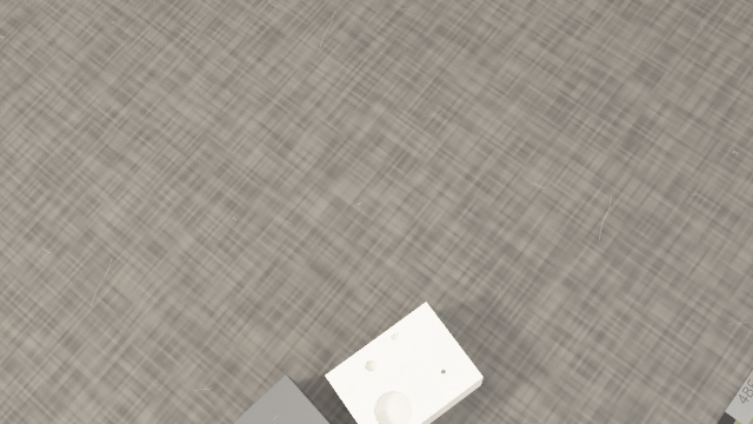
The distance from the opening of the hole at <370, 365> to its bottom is 4 mm.
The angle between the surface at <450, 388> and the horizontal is 0°.
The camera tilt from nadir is 20°.
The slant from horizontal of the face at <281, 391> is 0°.
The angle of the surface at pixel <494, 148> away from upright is 90°.
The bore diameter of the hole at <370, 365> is 10 mm.
